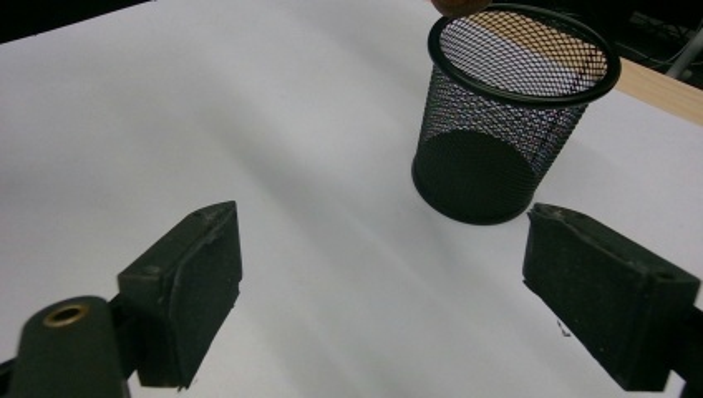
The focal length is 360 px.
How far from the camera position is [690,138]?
0.27 meters

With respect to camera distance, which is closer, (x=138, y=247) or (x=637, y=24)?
(x=138, y=247)

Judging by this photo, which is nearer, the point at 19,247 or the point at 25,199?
the point at 19,247

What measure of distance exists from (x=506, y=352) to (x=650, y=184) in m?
0.17

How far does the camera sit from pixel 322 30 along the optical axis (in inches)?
14.94

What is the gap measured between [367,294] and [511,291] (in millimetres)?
81

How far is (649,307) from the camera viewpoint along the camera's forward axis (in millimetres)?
63

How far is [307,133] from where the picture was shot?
0.926ft

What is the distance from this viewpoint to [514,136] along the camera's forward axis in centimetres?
17.3

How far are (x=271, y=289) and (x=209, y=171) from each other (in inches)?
4.18

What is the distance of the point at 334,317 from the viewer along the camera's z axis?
0.19m

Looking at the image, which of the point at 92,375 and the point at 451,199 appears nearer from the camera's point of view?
the point at 92,375

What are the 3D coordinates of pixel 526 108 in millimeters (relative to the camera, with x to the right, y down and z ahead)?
(77, -39, 157)

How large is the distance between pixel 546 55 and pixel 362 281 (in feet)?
0.54

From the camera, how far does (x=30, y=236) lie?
8.92 inches

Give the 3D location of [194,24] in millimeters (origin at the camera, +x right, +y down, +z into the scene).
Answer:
(-170, -191, 391)

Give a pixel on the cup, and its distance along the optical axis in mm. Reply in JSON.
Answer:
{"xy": [504, 125], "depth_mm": 167}

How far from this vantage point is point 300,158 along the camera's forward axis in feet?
0.87
